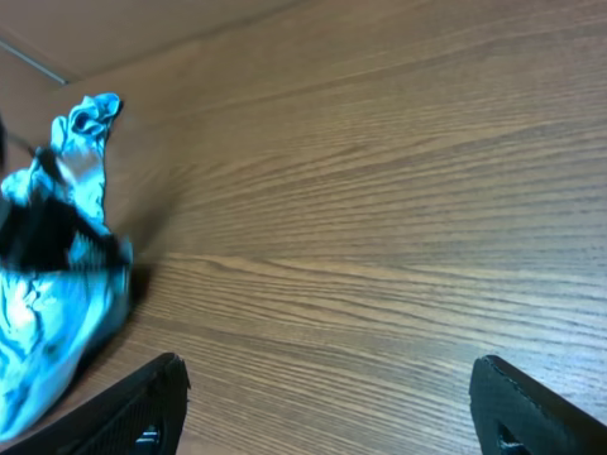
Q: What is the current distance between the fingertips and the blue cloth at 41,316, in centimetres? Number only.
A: 41.1
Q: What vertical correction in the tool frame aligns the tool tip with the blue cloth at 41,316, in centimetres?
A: 17.2 down
